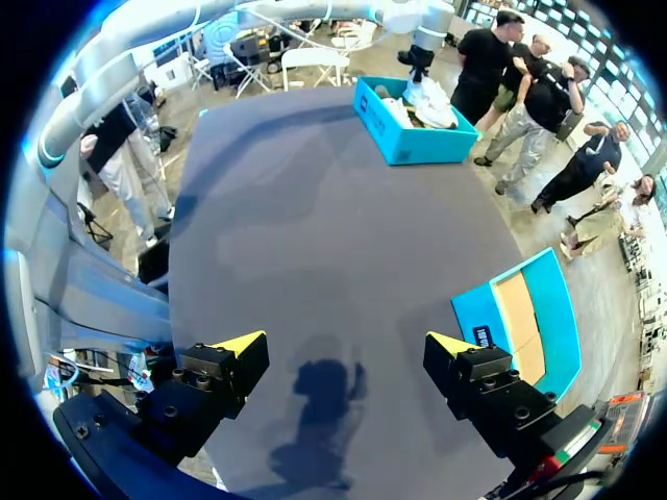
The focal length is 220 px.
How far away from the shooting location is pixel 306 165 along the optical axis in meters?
0.569

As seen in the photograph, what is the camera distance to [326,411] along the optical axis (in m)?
0.347

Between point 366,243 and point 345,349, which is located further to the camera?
point 366,243

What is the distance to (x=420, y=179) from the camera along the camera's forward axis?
591 millimetres

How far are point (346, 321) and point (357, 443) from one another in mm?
268

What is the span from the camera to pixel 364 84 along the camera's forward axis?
57.4cm

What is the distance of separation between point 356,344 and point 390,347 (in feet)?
0.225

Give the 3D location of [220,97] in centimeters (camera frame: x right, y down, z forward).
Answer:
(-175.6, -219.2, 204.9)

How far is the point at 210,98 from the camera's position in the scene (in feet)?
6.728

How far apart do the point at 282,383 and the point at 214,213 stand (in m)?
0.439

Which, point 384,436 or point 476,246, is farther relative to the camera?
point 476,246

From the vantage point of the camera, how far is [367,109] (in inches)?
24.14

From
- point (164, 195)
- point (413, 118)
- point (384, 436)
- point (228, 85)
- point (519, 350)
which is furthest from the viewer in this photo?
point (228, 85)

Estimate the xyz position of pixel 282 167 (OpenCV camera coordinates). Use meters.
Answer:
(-0.181, -0.249, 0.560)

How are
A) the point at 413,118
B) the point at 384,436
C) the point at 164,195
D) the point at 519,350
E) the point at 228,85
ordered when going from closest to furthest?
the point at 384,436 < the point at 519,350 < the point at 413,118 < the point at 164,195 < the point at 228,85

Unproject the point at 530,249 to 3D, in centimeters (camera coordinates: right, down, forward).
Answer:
(174.6, -6.2, 155.2)

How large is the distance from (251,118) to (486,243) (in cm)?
90.5

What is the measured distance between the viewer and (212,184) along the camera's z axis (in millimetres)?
519

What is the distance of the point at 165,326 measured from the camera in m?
0.628

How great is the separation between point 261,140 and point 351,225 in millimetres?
433

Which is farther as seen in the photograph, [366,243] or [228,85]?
[228,85]

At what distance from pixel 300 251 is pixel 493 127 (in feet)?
11.343

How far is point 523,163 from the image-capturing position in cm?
133.0
